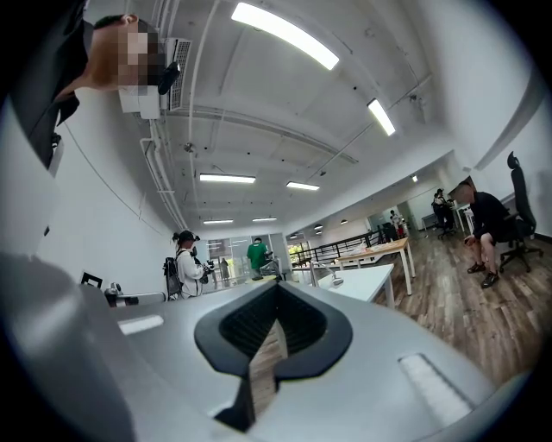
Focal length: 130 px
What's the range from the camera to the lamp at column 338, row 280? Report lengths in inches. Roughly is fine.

That's 24 in.

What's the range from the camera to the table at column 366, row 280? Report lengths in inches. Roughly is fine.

That's 29 in.

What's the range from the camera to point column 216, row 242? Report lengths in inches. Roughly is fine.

That's 212 in.

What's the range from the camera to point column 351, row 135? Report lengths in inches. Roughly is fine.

That's 109 in.

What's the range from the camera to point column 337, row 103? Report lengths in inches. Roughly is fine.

That's 75 in.

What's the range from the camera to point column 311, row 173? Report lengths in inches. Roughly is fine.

That's 178 in.

